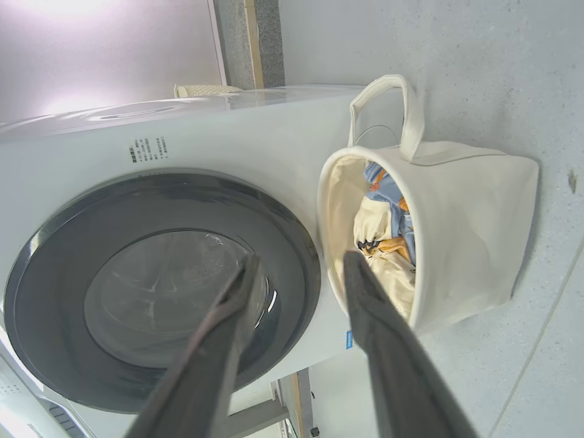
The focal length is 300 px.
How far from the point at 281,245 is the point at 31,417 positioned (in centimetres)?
54.4

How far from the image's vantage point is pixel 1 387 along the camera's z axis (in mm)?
472

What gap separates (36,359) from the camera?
0.453 meters

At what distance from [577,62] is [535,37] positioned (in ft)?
0.202

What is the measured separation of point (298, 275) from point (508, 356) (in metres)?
0.384

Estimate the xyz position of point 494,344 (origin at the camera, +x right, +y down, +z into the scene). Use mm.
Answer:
(356, 221, 509)

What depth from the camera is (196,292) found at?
57.5 centimetres

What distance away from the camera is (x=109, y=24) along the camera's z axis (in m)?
1.100

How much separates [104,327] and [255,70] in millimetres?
863

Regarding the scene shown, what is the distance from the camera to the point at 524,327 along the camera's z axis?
1.470ft

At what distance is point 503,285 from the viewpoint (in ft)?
1.357

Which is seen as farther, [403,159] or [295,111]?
[295,111]

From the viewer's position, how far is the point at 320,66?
0.832 m

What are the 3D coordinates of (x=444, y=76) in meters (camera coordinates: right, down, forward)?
(0.253, -0.236, 0.482)

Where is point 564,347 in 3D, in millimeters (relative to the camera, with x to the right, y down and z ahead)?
(384, 182, 396)

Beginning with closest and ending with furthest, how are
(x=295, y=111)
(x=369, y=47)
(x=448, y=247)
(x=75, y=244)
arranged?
1. (x=448, y=247)
2. (x=75, y=244)
3. (x=295, y=111)
4. (x=369, y=47)

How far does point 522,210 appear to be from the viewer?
0.372m

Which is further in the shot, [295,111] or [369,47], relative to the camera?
[369,47]

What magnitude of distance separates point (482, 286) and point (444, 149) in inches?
7.40

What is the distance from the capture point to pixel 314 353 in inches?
28.04

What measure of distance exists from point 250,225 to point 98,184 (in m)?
0.209

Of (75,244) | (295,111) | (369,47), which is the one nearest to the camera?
(75,244)

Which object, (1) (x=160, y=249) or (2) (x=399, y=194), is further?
(1) (x=160, y=249)
